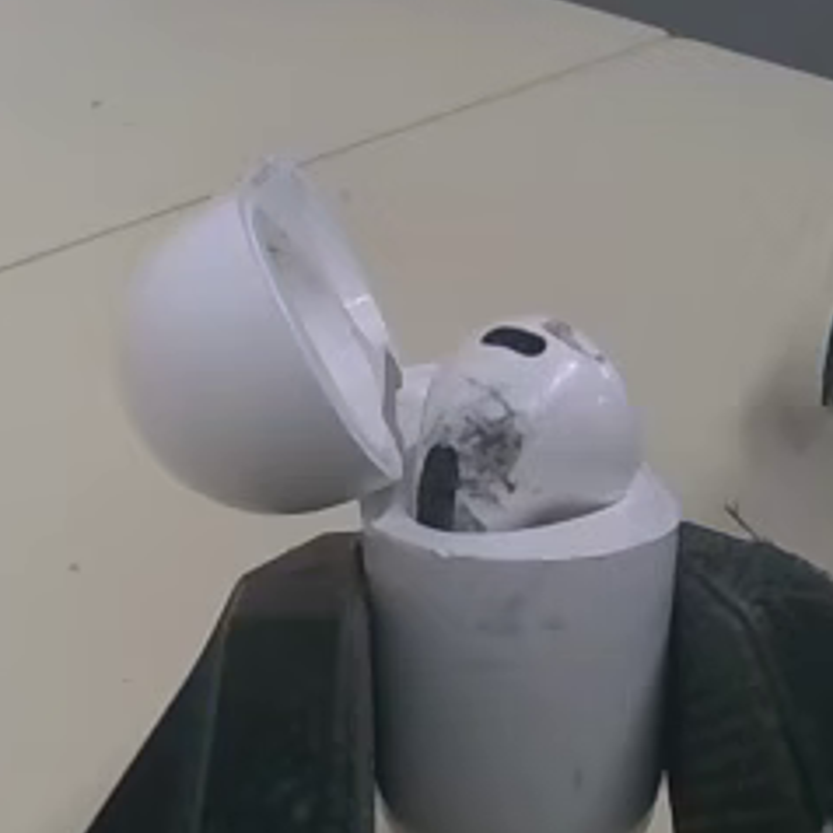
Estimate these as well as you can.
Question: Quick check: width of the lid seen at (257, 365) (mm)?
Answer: 17 mm

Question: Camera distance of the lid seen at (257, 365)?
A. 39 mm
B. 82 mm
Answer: B.

